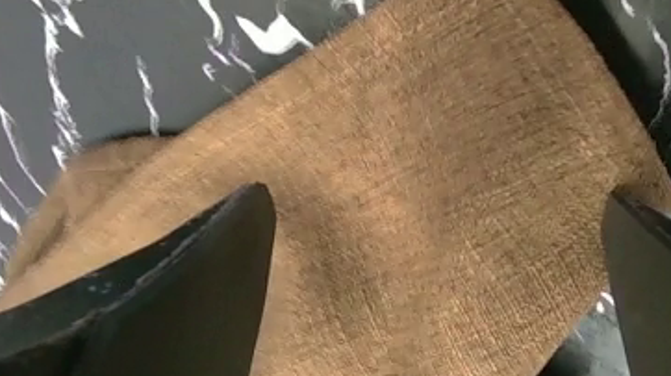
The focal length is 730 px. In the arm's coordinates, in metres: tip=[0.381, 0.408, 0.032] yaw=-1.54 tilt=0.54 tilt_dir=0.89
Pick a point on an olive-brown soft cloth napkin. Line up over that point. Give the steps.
Olive-brown soft cloth napkin: at (442, 152)
Going straight down, the gripper lands at: (446, 188)
Gap right in the picture ≈ -0.003 m
Gap up in the picture ≈ 0.008 m
Picture right, in the arm's axes = (cos(yaw), sin(yaw)) = (cos(-1.54), sin(-1.54)) = (0.031, -1.000)
Picture up, in the arm's axes = (-sin(yaw), cos(yaw)) = (1.000, 0.031)
Move = gap right × picture right + gap up × picture up = -0.003 × (0.031, -1.000) + 0.008 × (1.000, 0.031) = (0.008, 0.003) m
New position = tip + move = (0.381, 0.408) + (0.008, 0.003) = (0.389, 0.411) m
Distance to move = √(0.008² + 0.003²) = 0.009 m
Lined up to begin with (within 0.02 m)? 0.009 < 0.02, so yes
